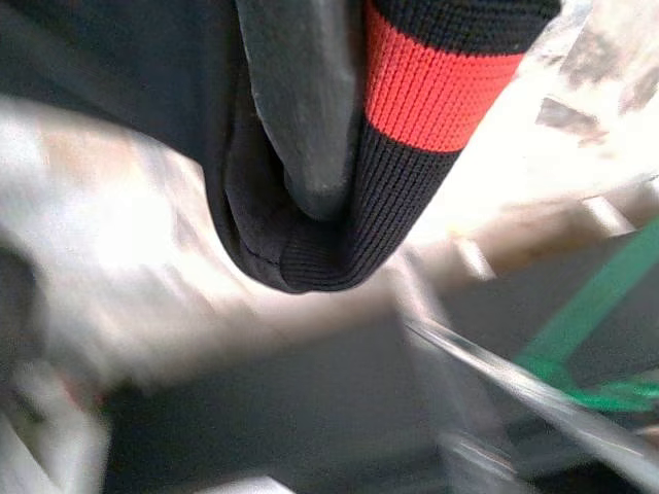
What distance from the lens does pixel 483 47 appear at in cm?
6.4

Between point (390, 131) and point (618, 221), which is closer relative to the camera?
point (390, 131)

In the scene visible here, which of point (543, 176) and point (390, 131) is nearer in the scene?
point (390, 131)

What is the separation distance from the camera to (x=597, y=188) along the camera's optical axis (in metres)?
1.132

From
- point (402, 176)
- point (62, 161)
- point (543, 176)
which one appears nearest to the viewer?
point (402, 176)

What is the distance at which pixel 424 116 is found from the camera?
0.068 m

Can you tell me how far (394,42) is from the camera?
65mm

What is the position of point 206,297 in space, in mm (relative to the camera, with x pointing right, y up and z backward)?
(-344, -137, -1156)

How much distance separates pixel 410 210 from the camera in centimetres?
6.8

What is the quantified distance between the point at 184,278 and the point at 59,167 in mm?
388

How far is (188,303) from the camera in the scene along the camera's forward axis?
1.161 m

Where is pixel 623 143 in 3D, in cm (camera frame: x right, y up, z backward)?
(74.0, 26.4, -103.7)

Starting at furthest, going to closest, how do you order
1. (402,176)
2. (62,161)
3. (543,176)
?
1. (543,176)
2. (62,161)
3. (402,176)

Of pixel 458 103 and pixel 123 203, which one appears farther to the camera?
pixel 123 203

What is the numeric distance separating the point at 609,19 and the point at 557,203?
468 millimetres

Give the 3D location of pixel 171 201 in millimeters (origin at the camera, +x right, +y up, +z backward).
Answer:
(-355, 107, -930)

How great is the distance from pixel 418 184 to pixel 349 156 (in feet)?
0.039

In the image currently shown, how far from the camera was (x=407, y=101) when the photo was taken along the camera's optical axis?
0.068m

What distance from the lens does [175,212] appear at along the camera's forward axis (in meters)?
0.950

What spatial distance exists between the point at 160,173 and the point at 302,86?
35.36 inches

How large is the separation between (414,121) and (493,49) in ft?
0.053

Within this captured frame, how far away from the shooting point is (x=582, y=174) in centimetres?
108.4

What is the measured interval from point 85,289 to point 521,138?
1.142 metres
